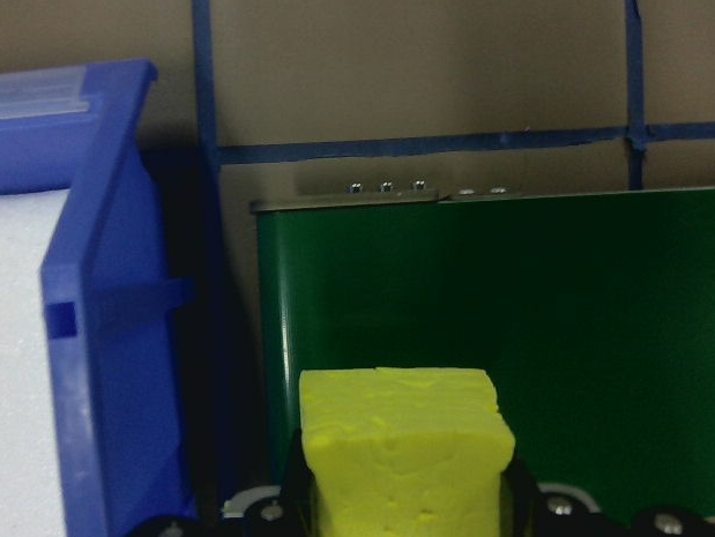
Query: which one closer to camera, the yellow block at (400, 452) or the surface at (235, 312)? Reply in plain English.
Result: Measured from the camera, the closer of the yellow block at (400, 452) and the surface at (235, 312) is the yellow block at (400, 452).
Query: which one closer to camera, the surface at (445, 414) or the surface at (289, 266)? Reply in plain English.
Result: Measured from the camera, the closer of the surface at (445, 414) and the surface at (289, 266) is the surface at (445, 414).
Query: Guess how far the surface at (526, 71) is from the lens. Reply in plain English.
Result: From where the picture was taken, the surface at (526, 71) is about 10.8 in away.
